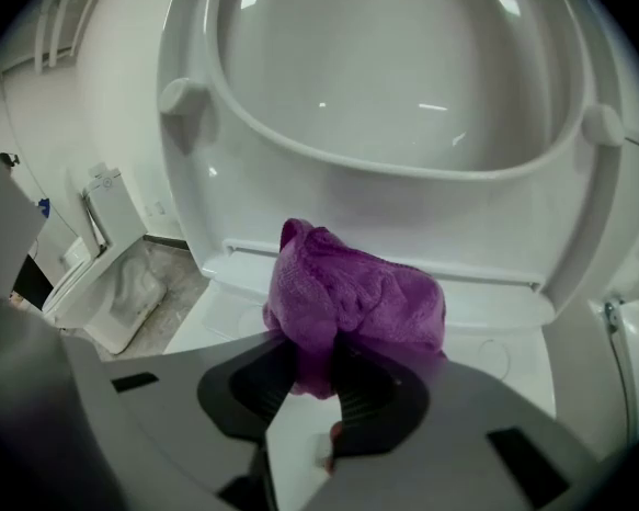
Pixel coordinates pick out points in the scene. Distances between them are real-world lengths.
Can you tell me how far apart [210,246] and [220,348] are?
0.136 meters

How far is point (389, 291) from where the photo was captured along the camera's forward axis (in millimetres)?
100

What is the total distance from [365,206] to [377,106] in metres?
0.089

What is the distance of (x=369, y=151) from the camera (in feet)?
0.406

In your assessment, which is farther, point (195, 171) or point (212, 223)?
point (212, 223)

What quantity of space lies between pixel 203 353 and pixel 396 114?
202 millimetres

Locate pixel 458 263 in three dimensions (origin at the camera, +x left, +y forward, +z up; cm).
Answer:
(-11.0, 10.9, -0.7)

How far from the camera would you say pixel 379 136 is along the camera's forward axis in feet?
0.380

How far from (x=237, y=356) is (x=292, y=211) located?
0.103 m

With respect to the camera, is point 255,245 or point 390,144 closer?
point 390,144

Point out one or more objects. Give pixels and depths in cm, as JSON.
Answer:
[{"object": "cloth", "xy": [354, 293], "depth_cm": 9.7}]

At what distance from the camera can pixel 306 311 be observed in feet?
0.307

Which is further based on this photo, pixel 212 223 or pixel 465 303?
pixel 212 223

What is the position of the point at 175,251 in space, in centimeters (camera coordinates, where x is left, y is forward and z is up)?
(117.2, 109.0, 2.5)

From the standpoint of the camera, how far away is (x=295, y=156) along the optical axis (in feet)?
0.313

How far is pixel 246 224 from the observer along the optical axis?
14.7cm

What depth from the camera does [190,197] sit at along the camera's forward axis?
0.429 feet

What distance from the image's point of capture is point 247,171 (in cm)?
11.1
